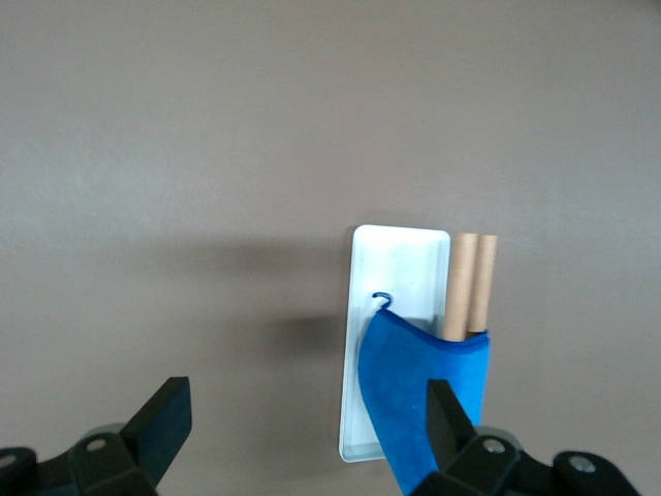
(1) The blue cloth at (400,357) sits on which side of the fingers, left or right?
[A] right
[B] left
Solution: A
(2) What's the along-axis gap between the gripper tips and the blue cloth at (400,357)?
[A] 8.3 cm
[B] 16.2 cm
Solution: B
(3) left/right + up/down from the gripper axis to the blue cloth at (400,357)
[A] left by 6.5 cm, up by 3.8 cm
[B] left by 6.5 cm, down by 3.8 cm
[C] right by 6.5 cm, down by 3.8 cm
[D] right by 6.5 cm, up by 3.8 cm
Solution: C
